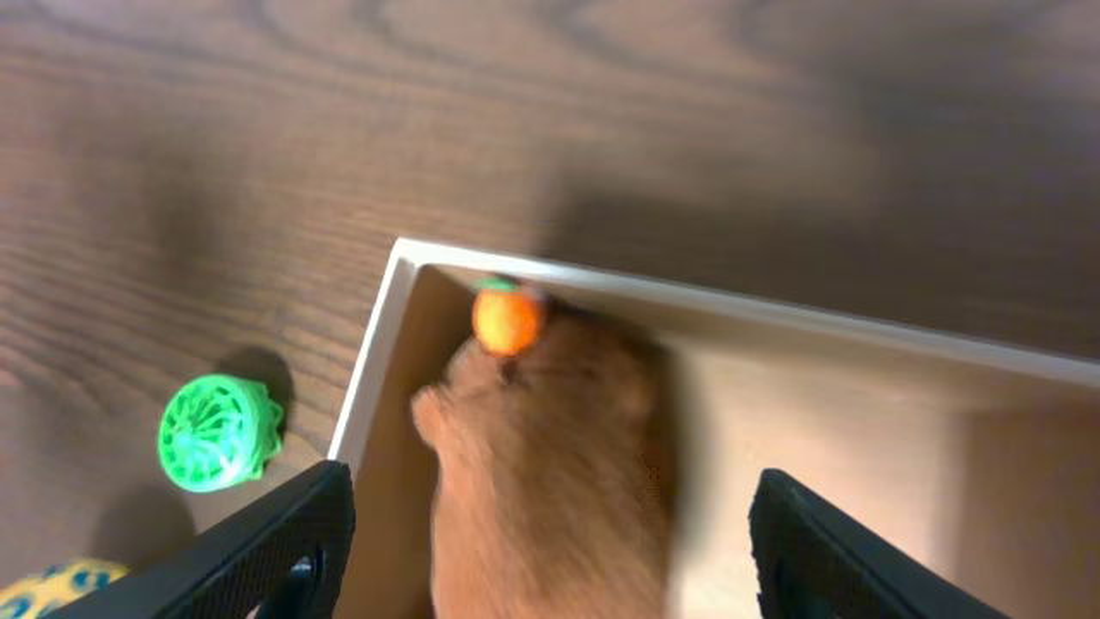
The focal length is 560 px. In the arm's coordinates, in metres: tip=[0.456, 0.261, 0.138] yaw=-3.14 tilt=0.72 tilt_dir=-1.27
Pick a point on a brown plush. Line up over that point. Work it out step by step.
Brown plush: at (547, 518)
Going straight down, the gripper lands at: (596, 491)
Gap right in the picture ≈ -0.012 m
Gap up in the picture ≈ -0.007 m
Picture right, in the arm's axes = (cos(yaw), sin(yaw)) = (cos(-3.14), sin(-3.14)) = (-1.000, -0.002)
Picture up, in the arm's axes = (-sin(yaw), cos(yaw)) = (0.002, -1.000)
Move = gap right × picture right + gap up × picture up = -0.012 × (-1.000, -0.002) + (-0.007) × (0.002, -1.000) = (0.012, 0.007) m
New position = tip + move = (0.456, 0.261) + (0.012, 0.007) = (0.468, 0.268) m
Length of the move = √(0.012² + 0.007²) = 0.014 m
Already lined up (within 0.02 m)? 0.014 < 0.02, so yes
